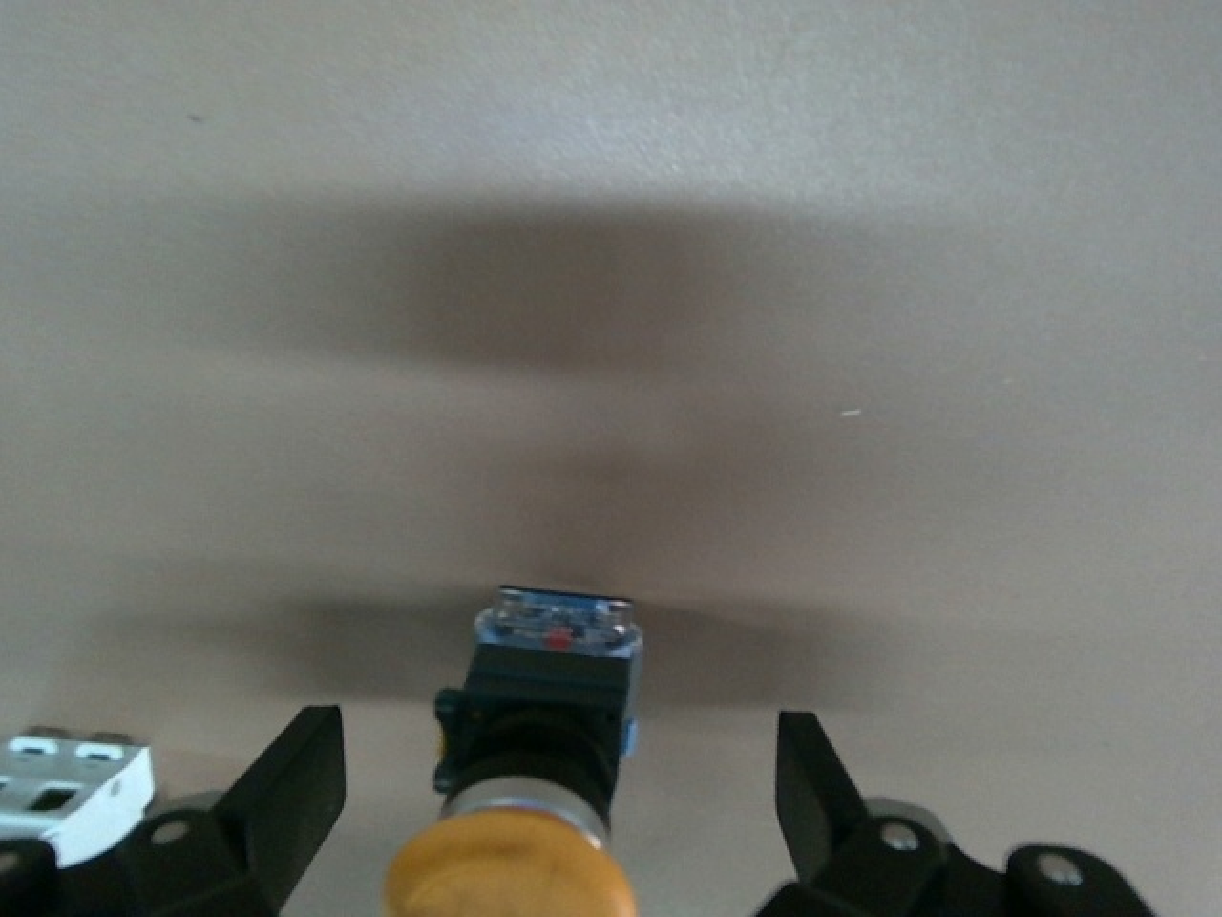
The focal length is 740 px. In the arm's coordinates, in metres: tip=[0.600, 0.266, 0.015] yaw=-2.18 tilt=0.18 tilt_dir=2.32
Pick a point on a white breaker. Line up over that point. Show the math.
White breaker: pixel (65, 772)
Spot straight below the gripper: (574, 677)
Error right in the picture ~ -0.126 m
Error up in the picture ~ -0.020 m
Picture right, in the arm's axes = (cos(yaw), sin(yaw)) = (cos(-2.18), sin(-2.18)) = (-0.572, -0.820)
Picture up, in the arm's axes = (-sin(yaw), cos(yaw)) = (0.820, -0.572)
Move = error right * picture right + error up * picture up = -0.126 * (-0.572, -0.820) + (-0.020) * (0.820, -0.572) = (0.056, 0.115) m
New position = tip + move = (0.600, 0.266) + (0.056, 0.115) = (0.656, 0.381) m
Length of the move = sqrt(0.056**2 + 0.115**2) = 0.128 m
Lined up to begin with (within 0.02 m)? 0.128 >= 0.02, so no
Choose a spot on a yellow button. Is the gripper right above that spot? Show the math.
Yellow button: pixel (533, 765)
Spot straight below the gripper: (574, 677)
Error right in the picture ~ -0.002 m
Error up in the picture ~ 0.022 m (measured in the arm's xy plane; from this camera angle, the point appears below the landing spot)
Picture right, in the arm's axes = (cos(yaw), sin(yaw)) = (cos(-2.18), sin(-2.18)) = (-0.572, -0.820)
Picture up, in the arm's axes = (-sin(yaw), cos(yaw)) = (0.820, -0.572)
Move = error right * picture right + error up * picture up = -0.002 * (-0.572, -0.820) + 0.022 * (0.820, -0.572) = (0.019, -0.011) m
New position = tip + move = (0.600, 0.266) + (0.019, -0.011) = (0.619, 0.255) m
Length of the move = sqrt(0.019**2 + (-0.011)**2) = 0.022 m
Lined up (within 0.02 m)? 0.022 >= 0.02, so no
